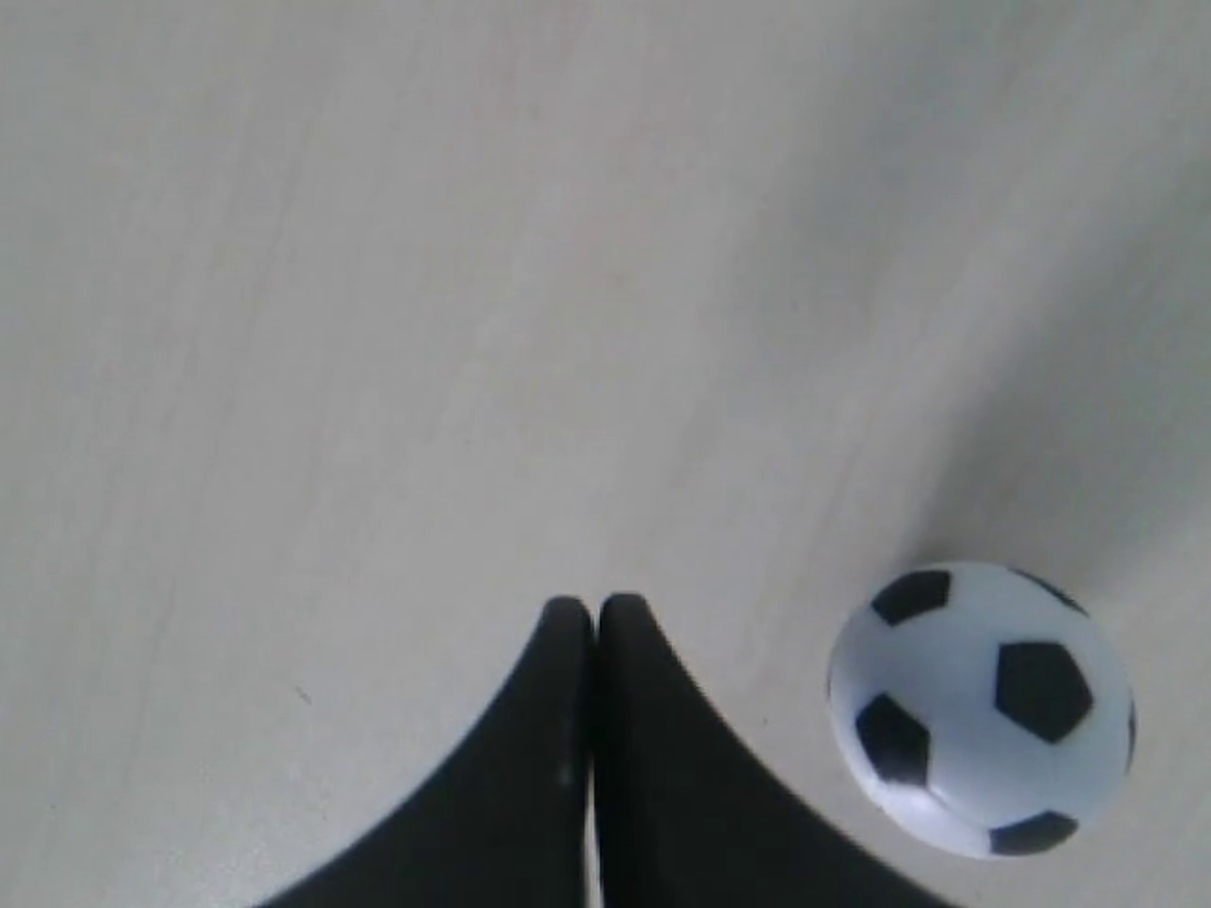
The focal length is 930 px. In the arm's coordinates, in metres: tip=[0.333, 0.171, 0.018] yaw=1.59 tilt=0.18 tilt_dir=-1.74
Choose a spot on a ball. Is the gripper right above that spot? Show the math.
Ball: at (981, 704)
Where the gripper would land: (625, 573)
Error right in the picture ≈ 0.044 m
Error up in the picture ≈ 0.007 m, ignoring height (the point only appears below the landing spot because of the viewpoint)
Picture right, in the arm's axes = (cos(yaw), sin(yaw)) = (cos(1.59), sin(1.59)) = (-0.019, 1.000)
Picture up, in the arm's axes = (-sin(yaw), cos(yaw)) = (-1.000, -0.019)
Move = error right * picture right + error up * picture up = 0.044 * (-0.019, 1.000) + 0.007 * (-1.000, -0.019) = (-0.008, 0.044) m
Goal = tip + move = (0.333, 0.171) + (-0.008, 0.044) = (0.325, 0.215) m
Length of the move = sqrt((-0.008)^2 + 0.044^2) = 0.045 m
Lined up (within 0.02 m)? 0.045 >= 0.02, so no
